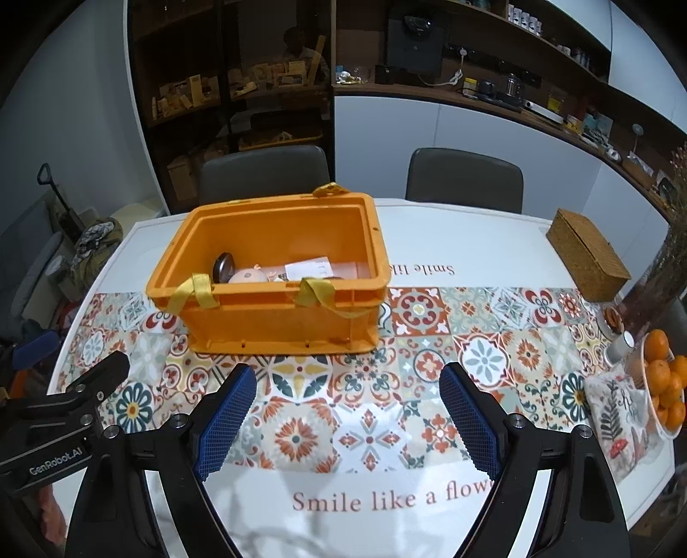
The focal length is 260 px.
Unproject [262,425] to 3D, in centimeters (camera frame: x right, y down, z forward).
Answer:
(-10.9, 16.8, 30.2)

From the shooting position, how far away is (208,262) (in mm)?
408

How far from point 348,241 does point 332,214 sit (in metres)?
0.058

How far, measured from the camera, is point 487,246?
21.30 inches

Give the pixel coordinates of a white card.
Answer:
[309, 270]

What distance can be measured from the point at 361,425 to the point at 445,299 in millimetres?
256

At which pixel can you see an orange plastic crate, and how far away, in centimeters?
(279, 313), 30.0 centimeters

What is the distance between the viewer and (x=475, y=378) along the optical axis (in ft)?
1.125

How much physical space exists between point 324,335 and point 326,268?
130mm

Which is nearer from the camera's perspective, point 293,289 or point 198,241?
point 293,289

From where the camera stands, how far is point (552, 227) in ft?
1.825

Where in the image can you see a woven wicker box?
(588,260)

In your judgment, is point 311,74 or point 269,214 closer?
point 269,214

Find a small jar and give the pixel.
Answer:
(618, 346)

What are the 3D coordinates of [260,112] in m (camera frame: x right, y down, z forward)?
(-0.450, -0.952, 1.084)

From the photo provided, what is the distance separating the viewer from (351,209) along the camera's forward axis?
386 mm

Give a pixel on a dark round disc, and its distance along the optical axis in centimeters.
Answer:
[224, 266], 40.5 centimeters

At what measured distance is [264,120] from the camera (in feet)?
3.594

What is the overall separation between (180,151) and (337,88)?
0.876m

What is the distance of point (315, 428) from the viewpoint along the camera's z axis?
303 millimetres

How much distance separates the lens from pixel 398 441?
11.49 inches

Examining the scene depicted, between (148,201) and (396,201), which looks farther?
(148,201)
